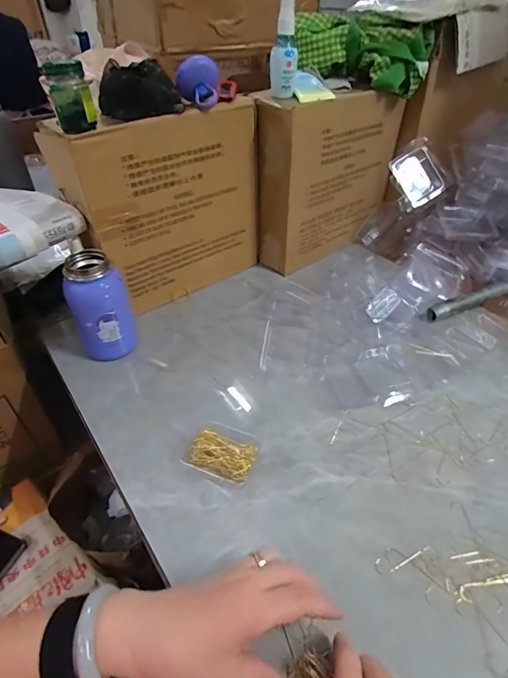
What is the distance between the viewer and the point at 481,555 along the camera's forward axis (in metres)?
0.37

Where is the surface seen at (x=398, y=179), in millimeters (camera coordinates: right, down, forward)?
(266, -292, 727)

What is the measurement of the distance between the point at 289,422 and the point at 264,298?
0.26 meters

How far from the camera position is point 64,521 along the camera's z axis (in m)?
0.78

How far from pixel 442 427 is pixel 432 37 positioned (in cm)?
58.8

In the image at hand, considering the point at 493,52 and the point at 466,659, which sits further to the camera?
the point at 493,52

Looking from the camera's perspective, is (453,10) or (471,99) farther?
(471,99)

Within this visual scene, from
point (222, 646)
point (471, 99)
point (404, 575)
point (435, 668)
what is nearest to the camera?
point (222, 646)

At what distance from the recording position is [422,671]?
306 millimetres

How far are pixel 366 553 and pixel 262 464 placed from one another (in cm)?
13.5

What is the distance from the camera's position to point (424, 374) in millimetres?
536

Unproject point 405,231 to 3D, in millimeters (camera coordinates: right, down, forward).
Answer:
(286, -202, 747)

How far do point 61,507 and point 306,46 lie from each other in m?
0.96

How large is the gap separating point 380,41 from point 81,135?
481 mm

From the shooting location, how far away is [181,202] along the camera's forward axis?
0.59 metres

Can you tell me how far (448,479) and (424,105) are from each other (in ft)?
2.05

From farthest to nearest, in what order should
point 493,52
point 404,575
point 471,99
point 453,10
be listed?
1. point 471,99
2. point 493,52
3. point 453,10
4. point 404,575

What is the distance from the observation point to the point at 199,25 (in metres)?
0.74

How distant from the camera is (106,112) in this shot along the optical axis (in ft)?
1.75

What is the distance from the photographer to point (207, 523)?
1.283 feet

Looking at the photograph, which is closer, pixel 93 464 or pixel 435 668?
pixel 435 668

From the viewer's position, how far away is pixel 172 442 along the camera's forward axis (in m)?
0.46

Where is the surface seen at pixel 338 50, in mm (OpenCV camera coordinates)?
(138, -469, 643)
